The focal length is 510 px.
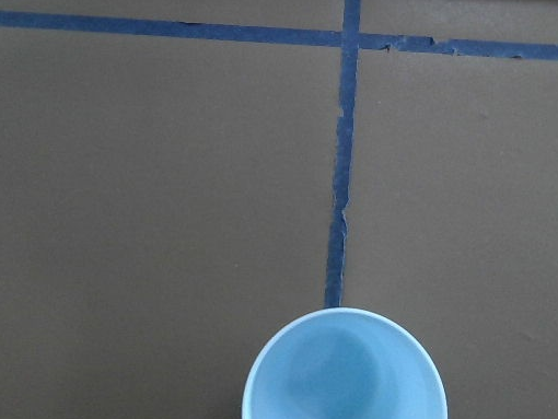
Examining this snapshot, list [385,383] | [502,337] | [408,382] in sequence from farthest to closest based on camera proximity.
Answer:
[502,337], [385,383], [408,382]

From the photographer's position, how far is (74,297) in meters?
0.281

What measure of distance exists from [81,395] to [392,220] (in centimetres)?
19.4

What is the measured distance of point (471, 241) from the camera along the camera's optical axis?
10.92 inches

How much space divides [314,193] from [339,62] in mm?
79

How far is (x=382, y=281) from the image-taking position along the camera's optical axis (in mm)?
276

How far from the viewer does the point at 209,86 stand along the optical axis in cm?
29.8

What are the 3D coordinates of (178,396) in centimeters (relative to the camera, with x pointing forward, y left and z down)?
(27.0, 5.3, 10.0)

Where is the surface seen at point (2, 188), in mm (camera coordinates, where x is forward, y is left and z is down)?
(293, 157, -12)

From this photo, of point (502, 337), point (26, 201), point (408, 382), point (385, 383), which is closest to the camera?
point (408, 382)

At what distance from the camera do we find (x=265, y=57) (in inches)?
11.81

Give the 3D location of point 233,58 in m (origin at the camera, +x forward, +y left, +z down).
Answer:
(0.301, 0.027, -0.089)

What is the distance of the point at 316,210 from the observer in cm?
28.4

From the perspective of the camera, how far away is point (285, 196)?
28.6cm

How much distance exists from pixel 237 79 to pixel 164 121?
4.9cm

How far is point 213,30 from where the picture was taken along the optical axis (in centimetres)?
30.4

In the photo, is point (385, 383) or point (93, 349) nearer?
point (385, 383)

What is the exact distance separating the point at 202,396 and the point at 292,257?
3.48 inches

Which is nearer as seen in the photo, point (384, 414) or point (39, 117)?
point (384, 414)

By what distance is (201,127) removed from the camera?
11.59 inches

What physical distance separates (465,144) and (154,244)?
184mm

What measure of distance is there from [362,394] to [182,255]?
0.122 m
